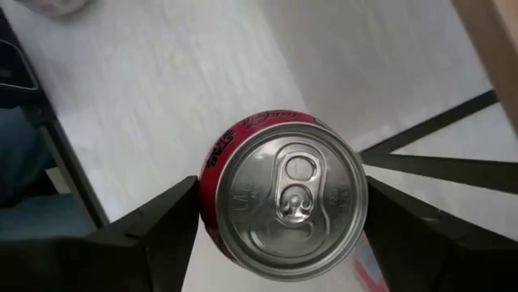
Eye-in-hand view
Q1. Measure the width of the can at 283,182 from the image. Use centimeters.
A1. 6.2 cm

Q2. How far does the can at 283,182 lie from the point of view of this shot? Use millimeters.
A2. 91 mm

